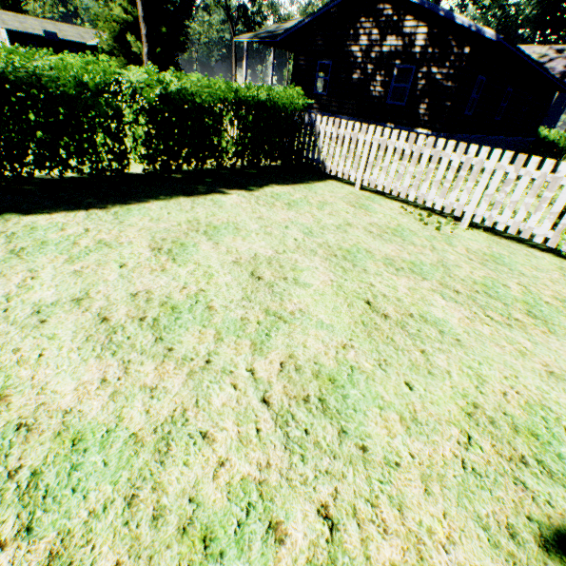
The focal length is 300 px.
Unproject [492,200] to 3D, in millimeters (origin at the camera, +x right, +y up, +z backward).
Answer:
(5656, 2242, -8199)

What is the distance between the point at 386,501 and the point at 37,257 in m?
3.78

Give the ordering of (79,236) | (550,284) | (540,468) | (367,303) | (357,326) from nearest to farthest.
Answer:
(540,468) < (357,326) < (367,303) < (79,236) < (550,284)

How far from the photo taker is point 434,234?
5.30 meters

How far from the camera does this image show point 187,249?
3.73 meters

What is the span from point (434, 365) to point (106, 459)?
2398 mm

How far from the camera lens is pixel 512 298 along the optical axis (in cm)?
369

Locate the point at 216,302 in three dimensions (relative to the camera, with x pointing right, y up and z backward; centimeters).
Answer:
(-64, -18, -292)

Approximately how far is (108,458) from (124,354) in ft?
2.53

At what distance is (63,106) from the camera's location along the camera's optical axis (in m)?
4.50

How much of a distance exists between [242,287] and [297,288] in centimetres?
59

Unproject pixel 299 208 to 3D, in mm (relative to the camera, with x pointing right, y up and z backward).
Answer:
(298, 1369, -5590)

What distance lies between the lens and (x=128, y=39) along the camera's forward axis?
22.5 metres

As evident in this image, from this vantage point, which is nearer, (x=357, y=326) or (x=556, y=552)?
(x=556, y=552)

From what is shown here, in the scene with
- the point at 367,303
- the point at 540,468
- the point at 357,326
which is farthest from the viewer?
the point at 367,303

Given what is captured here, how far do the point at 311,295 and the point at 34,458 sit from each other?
94.6 inches

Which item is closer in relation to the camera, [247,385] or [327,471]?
[327,471]

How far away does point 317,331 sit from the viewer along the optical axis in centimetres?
273

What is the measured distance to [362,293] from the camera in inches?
133

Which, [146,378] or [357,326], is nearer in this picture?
[146,378]

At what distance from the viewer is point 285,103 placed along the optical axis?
23.2 feet

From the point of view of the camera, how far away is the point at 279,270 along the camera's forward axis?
141 inches

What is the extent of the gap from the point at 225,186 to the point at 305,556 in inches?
233
